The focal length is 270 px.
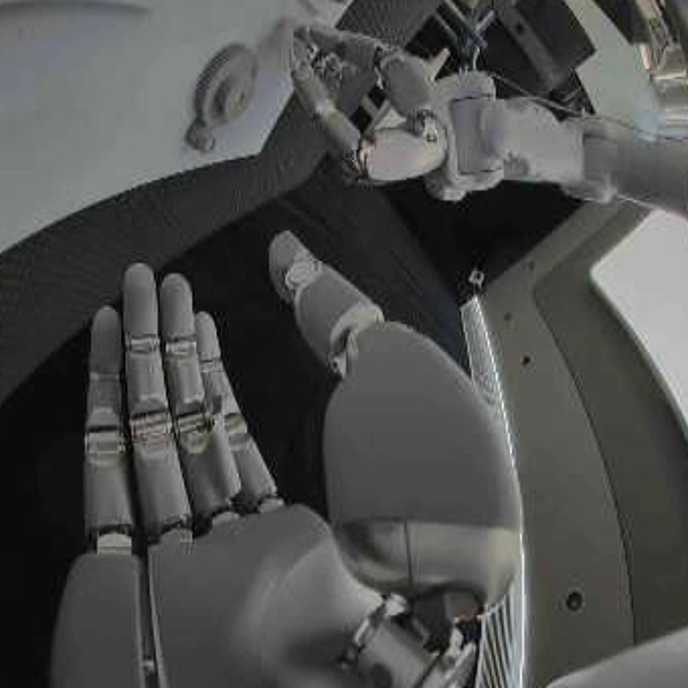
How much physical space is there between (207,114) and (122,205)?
94 millimetres

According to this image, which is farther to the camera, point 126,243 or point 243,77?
point 126,243

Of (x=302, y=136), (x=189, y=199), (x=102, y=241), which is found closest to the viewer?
(x=102, y=241)

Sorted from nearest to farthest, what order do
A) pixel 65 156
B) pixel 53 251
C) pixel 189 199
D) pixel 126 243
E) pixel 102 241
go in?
1. pixel 65 156
2. pixel 53 251
3. pixel 102 241
4. pixel 126 243
5. pixel 189 199

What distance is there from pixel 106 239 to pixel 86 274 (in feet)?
0.104

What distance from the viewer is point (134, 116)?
11.0 cm

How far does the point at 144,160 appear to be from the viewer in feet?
0.476

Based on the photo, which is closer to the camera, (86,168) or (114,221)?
(86,168)

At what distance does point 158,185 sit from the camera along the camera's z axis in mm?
194

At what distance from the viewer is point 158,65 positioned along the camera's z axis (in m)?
0.101

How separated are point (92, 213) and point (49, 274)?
0.166ft

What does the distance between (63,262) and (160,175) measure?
0.099 metres

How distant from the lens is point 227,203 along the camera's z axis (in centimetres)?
36.7

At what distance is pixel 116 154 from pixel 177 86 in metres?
0.055

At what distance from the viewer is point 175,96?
12.9 centimetres

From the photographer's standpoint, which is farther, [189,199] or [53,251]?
[189,199]

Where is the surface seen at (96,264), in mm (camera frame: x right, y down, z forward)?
(-215, -60, 169)

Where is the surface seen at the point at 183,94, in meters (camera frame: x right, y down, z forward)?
(-0.103, -0.143, 0.135)

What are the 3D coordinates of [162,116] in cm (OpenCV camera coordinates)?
(-11.7, -12.9, 13.3)

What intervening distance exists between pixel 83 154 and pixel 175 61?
0.236 feet

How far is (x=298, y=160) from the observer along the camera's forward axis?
52.8cm

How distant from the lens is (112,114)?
93mm

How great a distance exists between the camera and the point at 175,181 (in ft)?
0.695
